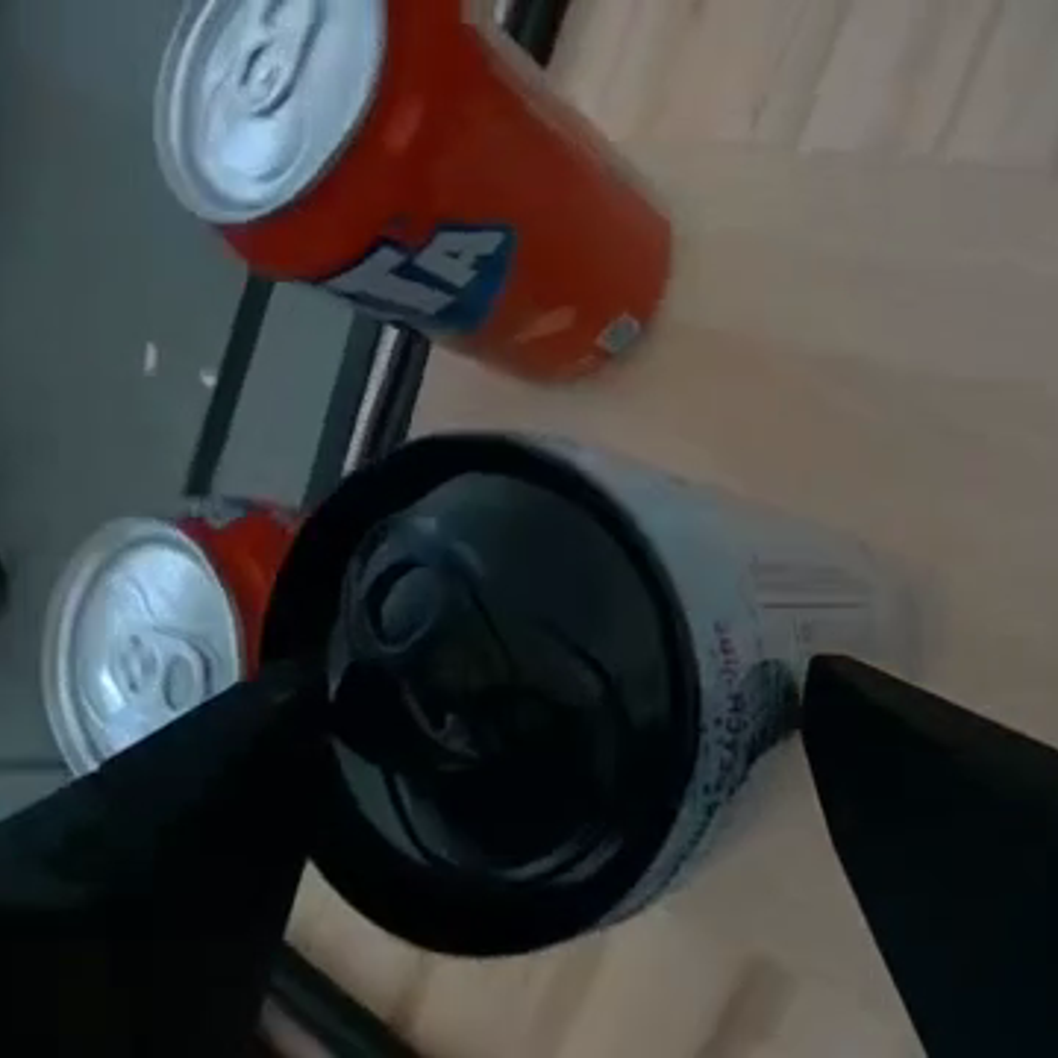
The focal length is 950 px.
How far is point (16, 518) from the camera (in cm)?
190.8
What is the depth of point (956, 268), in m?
0.210
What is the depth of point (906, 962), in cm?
8.6
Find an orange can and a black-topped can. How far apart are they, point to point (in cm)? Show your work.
Orange can: pixel (401, 174), depth ≈ 16.5 cm
Black-topped can: pixel (562, 615), depth ≈ 9.2 cm
Difference in the image plane ≈ 7.4 cm
Depth difference = 16.5 - 9.2 = 7.3 cm
Distance = √(difference in the image plane² + depth difference²) = √(7.4² + 7.3²) = 10.4 cm
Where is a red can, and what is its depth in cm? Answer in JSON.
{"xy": [166, 586], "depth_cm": 17.5}
